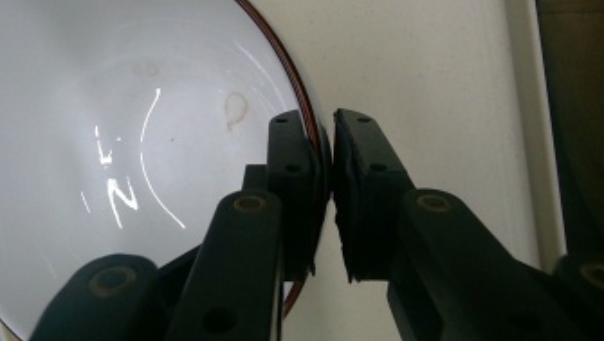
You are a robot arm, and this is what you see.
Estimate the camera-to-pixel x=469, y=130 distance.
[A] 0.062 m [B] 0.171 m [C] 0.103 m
B

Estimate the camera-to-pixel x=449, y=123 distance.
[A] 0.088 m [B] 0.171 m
B

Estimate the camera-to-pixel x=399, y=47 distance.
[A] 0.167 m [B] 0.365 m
A

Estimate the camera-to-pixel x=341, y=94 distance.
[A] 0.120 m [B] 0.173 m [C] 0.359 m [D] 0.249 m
B

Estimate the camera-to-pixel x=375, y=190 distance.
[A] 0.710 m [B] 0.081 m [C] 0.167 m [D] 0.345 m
B

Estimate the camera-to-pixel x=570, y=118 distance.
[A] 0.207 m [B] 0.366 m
A

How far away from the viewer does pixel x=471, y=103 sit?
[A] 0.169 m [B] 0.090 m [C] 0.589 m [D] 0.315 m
A

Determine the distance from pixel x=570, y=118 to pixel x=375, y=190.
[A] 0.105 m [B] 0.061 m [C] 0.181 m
C

